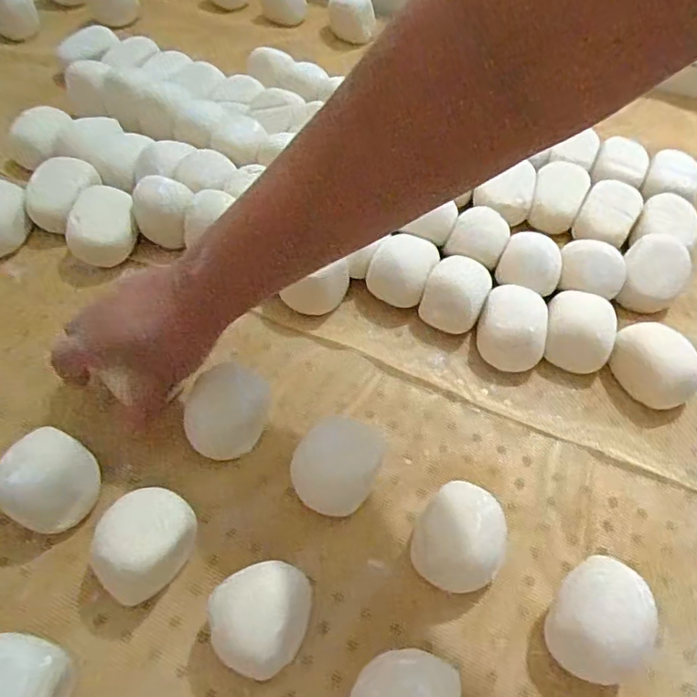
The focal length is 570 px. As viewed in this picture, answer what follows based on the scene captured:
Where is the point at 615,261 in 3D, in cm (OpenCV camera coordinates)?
(22.9, -7.5, 48.7)

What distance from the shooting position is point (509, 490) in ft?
1.34

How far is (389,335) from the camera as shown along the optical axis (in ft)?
1.58

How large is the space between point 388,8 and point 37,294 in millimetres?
651

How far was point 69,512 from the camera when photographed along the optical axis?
1.176 feet

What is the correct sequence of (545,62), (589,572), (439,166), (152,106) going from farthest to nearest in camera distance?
(152,106) > (589,572) > (439,166) > (545,62)

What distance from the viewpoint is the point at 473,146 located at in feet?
0.86

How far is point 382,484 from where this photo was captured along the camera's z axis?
0.40 metres

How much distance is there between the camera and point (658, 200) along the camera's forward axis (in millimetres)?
555

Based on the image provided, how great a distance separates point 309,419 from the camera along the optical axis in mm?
435

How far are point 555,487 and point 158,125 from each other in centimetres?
50.3

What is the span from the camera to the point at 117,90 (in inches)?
23.32

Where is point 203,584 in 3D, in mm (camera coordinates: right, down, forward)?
(-92, 149, 359)

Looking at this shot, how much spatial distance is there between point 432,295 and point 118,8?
64.0 cm

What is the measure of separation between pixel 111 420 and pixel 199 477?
0.08 meters

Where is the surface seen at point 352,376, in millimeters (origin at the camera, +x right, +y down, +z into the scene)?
(3, 22, 458)

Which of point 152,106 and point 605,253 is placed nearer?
point 605,253

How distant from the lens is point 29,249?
1.714 feet

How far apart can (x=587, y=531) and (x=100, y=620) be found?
322mm

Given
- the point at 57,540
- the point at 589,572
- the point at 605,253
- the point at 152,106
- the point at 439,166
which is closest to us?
the point at 439,166

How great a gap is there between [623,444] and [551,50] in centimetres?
30.6

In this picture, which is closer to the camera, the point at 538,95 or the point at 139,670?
the point at 538,95
